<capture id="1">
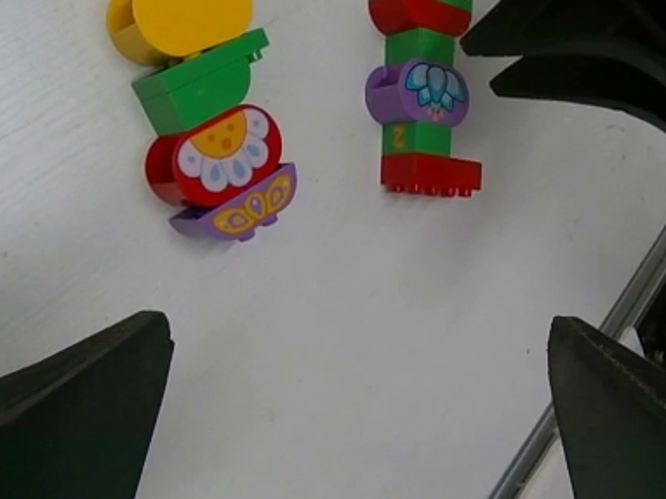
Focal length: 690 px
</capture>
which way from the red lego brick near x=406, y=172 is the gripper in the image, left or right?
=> left
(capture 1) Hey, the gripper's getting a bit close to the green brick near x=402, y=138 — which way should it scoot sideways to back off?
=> left
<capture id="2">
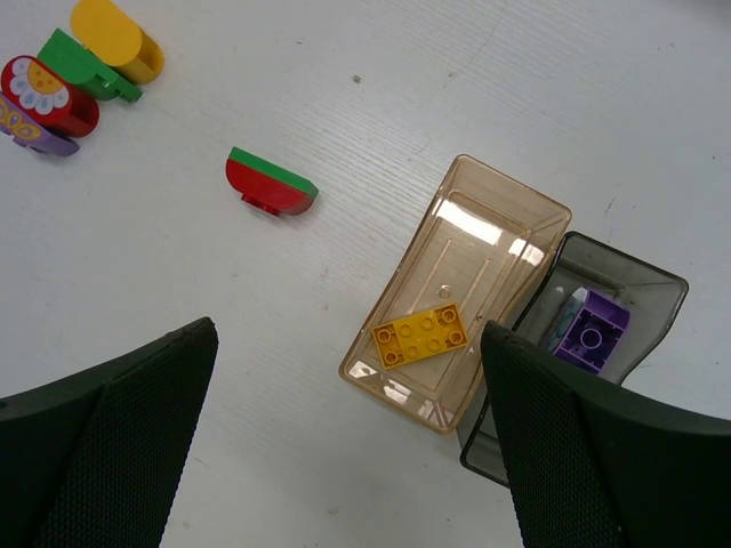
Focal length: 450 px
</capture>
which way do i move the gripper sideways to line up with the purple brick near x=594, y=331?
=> right
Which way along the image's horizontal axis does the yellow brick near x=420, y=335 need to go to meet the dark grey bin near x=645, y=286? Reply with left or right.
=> right
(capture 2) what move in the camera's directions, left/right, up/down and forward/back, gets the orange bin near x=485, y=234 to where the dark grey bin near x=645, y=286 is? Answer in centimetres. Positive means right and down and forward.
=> (10, 4, -4)
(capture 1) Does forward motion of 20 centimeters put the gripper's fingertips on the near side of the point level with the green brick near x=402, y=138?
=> yes
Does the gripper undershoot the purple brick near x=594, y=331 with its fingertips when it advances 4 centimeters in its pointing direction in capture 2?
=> yes
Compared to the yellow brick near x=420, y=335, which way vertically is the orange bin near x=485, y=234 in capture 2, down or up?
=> up
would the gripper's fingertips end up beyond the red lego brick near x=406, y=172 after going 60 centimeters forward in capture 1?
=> yes
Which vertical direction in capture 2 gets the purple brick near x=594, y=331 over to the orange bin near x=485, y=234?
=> up
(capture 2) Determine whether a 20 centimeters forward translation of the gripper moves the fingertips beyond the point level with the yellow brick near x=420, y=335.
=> yes
